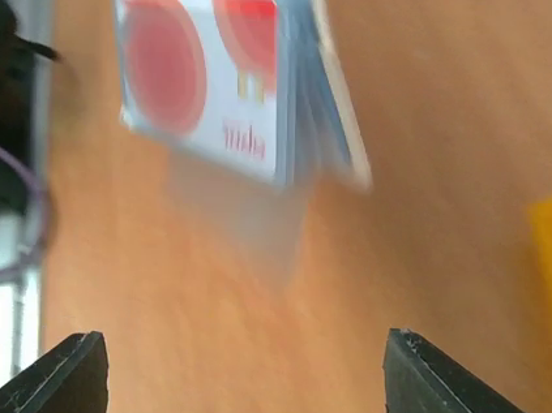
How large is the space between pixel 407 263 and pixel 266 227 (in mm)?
121

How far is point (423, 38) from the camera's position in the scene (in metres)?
0.568

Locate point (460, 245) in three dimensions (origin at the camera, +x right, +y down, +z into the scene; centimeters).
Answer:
(15.6, 3.3, 44.9)

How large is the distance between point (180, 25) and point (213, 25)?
0.053 feet

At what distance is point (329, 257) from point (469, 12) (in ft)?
1.178

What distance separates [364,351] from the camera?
40.0 cm

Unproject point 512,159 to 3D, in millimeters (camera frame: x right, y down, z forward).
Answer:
(223, -45, 497)

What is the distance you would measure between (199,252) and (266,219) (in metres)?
0.065

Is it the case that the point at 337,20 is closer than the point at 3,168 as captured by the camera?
No

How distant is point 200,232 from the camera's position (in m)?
0.435

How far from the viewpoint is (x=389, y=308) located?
41.7 centimetres

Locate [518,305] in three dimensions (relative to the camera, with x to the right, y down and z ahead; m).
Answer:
(0.193, 0.079, 0.427)

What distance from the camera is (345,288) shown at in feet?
1.384

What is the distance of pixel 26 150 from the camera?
0.453 metres

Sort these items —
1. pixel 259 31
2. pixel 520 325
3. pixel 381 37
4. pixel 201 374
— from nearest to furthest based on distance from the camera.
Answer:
pixel 259 31, pixel 201 374, pixel 520 325, pixel 381 37

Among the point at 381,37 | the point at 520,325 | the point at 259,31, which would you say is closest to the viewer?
the point at 259,31

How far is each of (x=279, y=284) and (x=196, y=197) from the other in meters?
0.107

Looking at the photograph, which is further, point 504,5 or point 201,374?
point 504,5

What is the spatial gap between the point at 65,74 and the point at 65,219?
169 mm

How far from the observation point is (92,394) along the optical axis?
9.1cm

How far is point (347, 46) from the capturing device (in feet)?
1.822

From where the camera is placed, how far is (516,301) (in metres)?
0.428

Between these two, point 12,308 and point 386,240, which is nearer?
point 12,308
